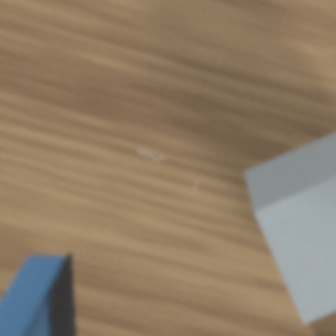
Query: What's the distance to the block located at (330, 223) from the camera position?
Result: Approx. 15.7 cm.
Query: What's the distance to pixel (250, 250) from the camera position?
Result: Approx. 18.7 cm.
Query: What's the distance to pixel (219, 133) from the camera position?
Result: Approx. 17.9 cm.
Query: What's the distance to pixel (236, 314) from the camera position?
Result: Approx. 19.2 cm.
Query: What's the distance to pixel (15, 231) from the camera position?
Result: Approx. 18.7 cm.
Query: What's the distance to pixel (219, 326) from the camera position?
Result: Approx. 19.3 cm.
